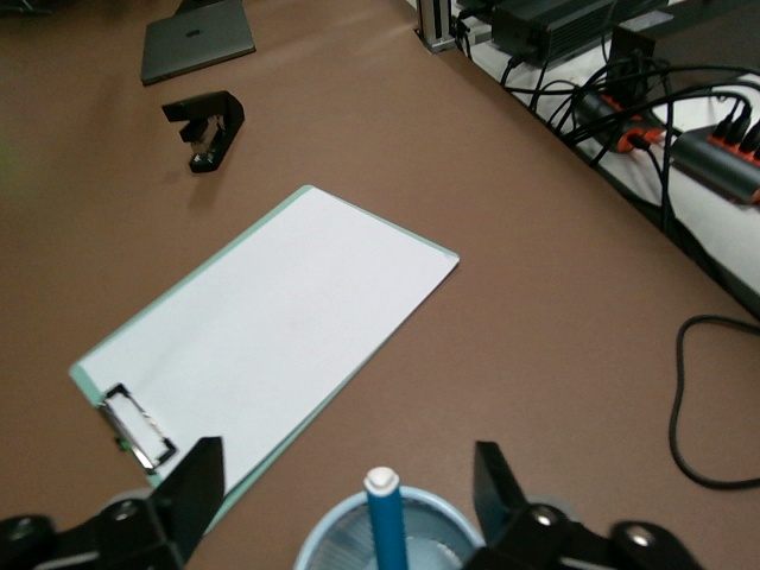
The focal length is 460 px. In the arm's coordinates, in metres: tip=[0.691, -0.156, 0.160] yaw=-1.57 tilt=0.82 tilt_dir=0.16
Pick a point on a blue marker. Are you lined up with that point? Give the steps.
Blue marker: pixel (381, 481)
Where the gripper would land if it went straight down: (374, 488)
Gap right in the image ≈ 0.003 m
Gap up in the image ≈ 0.003 m
Image right, in the arm's axes = (cos(yaw), sin(yaw)) = (cos(-1.57), sin(-1.57)) = (0.001, -1.000)
Image up, in the arm's axes = (-sin(yaw), cos(yaw)) = (1.000, 0.001)
Move = gap right × image right + gap up × image up = 0.003 × (0.001, -1.000) + 0.003 × (1.000, 0.001) = (0.003, -0.003) m
Target = tip + move = (0.691, -0.156) + (0.003, -0.003) = (0.694, -0.159) m
Distance to move = √(0.003² + (-0.003)²) = 0.004 m
Lined up (within 0.02 m)? 0.004 < 0.02, so yes
